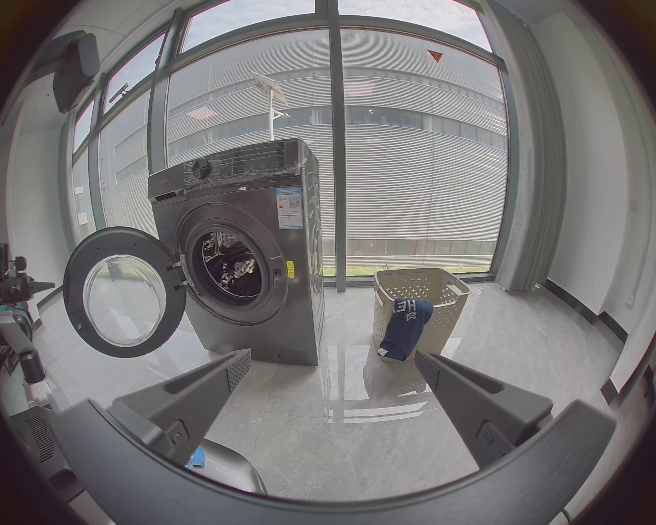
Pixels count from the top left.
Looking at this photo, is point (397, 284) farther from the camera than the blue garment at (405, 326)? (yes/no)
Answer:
Yes.
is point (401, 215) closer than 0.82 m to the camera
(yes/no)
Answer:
No.
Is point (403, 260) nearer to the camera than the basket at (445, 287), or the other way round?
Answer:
The basket at (445, 287), I think.
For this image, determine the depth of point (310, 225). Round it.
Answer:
Roughly 0.52 m.
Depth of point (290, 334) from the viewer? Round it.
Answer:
I'd estimate 0.63 m.
